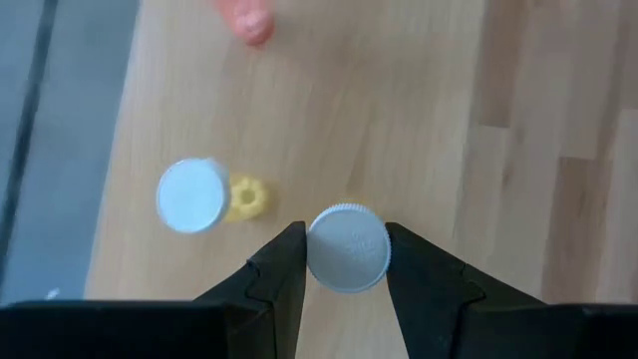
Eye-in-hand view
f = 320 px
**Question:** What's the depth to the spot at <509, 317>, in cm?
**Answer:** about 4.9 centimetres

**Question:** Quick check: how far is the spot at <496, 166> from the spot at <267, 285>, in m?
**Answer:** about 0.287 metres

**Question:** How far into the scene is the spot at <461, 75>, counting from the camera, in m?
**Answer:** about 0.159 metres

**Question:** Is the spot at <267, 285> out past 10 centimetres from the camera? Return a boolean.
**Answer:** false

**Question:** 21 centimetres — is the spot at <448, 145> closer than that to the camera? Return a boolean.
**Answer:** true

